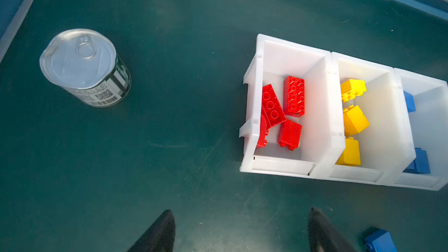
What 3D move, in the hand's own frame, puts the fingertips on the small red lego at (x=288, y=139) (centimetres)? 8.0 cm to the right; 8.9 cm down; 18.0 cm forward
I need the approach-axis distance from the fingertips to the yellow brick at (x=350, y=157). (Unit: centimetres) 16.6 cm
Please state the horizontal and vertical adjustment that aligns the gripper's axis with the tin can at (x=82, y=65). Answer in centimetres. 18.1 cm to the left; 3.2 cm up
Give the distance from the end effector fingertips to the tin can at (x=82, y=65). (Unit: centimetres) 23.9 cm
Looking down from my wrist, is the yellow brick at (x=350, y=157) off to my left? no
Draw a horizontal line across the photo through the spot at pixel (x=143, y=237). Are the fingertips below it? no
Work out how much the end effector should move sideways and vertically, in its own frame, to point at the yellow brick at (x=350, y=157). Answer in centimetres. 17.9 cm to the right; 11.2 cm down
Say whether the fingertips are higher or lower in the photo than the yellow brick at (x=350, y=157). lower
